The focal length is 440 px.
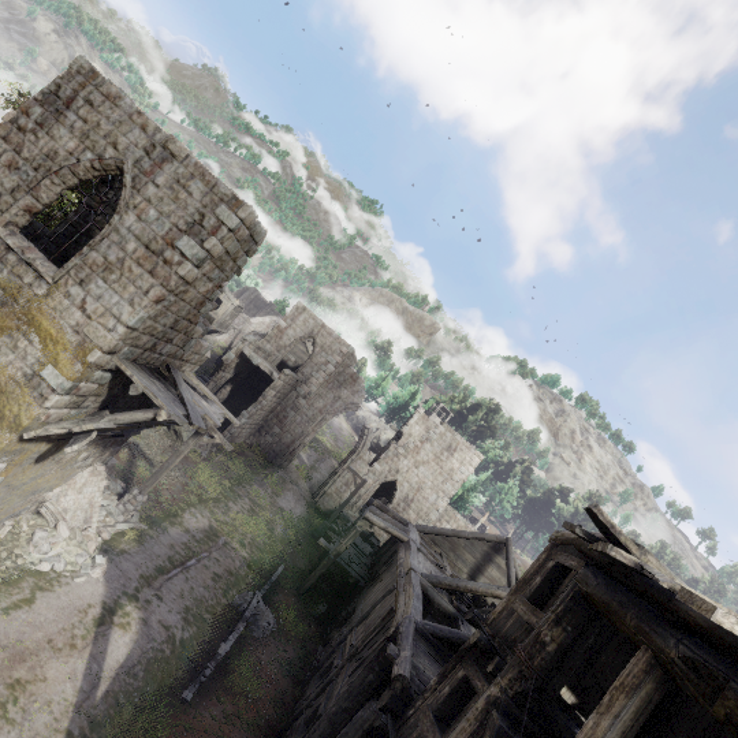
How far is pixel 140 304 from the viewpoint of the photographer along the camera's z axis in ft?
34.1

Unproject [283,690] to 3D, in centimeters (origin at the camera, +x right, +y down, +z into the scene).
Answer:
(-296, 1119, 1617)

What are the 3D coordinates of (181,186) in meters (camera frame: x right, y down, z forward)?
(-4.64, -4.54, 10.68)

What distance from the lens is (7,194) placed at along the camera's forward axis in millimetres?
10505

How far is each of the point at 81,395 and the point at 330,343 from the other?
24.2 meters

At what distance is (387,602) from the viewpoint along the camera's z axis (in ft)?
53.5

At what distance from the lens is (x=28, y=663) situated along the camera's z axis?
1066 centimetres

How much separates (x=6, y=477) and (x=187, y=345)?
5.37 metres

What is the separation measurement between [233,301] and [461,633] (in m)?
32.1

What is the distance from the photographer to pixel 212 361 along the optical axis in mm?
51343

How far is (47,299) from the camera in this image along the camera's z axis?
33.8ft

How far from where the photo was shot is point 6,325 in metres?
10.2

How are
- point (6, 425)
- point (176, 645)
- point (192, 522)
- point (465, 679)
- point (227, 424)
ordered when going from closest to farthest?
point (465, 679), point (6, 425), point (176, 645), point (192, 522), point (227, 424)

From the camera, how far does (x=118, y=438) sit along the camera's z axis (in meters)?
15.1

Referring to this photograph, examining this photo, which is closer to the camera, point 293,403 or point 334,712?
point 334,712

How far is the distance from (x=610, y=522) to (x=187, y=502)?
19.4 meters

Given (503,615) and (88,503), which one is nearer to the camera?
(503,615)

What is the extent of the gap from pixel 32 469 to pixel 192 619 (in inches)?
291

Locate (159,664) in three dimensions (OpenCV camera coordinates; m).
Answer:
(-5.92, 8.32, 13.14)

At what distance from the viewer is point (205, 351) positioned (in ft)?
50.8

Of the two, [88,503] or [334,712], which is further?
[88,503]

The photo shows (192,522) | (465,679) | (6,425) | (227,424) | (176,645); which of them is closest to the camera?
(465,679)

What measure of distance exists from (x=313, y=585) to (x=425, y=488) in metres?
12.5
